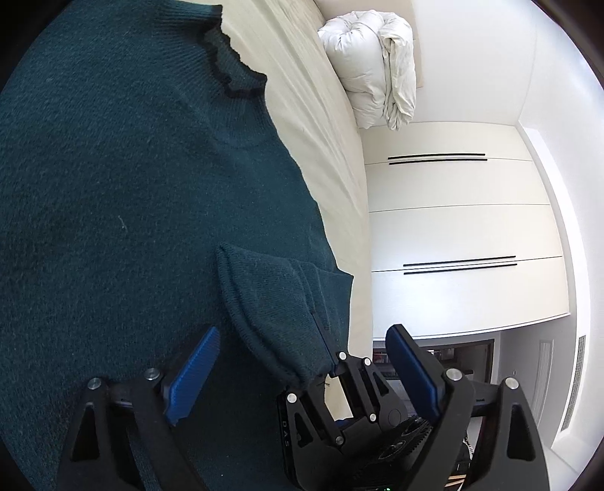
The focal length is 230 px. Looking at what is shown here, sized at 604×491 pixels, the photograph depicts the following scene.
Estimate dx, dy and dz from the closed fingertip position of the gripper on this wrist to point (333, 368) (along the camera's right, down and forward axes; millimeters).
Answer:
(21, 35, 5)

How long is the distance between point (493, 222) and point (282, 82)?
186.8cm

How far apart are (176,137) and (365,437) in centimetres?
19.5

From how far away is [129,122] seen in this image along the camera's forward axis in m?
0.07

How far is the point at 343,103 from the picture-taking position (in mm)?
741

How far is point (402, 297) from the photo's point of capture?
151.4 centimetres

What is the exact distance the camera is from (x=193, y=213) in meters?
0.11

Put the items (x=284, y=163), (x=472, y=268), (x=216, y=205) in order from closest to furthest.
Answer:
(x=216, y=205) → (x=284, y=163) → (x=472, y=268)

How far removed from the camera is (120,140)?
0.212ft

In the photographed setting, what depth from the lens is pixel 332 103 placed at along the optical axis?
0.54 metres

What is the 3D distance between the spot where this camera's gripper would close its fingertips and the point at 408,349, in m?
0.06

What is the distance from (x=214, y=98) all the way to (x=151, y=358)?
16.0 cm

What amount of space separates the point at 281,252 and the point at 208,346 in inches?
4.92

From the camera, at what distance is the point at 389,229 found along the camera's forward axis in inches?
65.94

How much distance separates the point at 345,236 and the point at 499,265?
157.5 centimetres

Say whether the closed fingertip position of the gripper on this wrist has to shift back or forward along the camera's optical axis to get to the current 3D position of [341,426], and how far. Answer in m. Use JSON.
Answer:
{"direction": "back", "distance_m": 0.026}

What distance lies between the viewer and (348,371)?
0.438 ft

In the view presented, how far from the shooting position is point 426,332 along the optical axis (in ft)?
4.55

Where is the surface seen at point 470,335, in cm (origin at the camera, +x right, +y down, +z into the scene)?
(118.5, 53.1, 123.9)

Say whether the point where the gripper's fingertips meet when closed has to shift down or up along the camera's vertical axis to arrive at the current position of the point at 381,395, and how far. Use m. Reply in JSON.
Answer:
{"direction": "down", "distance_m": 0.052}

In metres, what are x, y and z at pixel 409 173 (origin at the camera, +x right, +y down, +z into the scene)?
(0.915, -0.732, 1.708)

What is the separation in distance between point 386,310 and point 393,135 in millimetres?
1592

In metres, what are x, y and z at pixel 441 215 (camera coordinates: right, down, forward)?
(1.071, -0.339, 1.522)

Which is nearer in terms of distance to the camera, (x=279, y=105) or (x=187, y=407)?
(x=187, y=407)

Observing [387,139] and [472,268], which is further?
[387,139]

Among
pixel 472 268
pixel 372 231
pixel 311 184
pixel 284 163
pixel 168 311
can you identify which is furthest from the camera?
pixel 372 231

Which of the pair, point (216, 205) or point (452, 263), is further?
point (452, 263)
